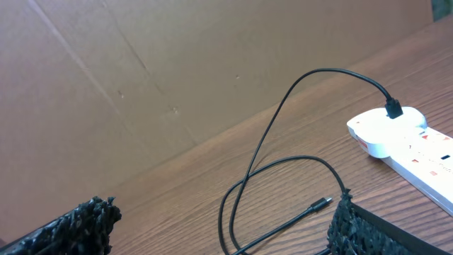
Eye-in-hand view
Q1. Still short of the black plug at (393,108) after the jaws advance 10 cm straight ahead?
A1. yes

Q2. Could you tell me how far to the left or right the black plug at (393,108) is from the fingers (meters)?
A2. 0.199 m to the right

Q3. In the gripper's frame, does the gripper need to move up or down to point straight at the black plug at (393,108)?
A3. down

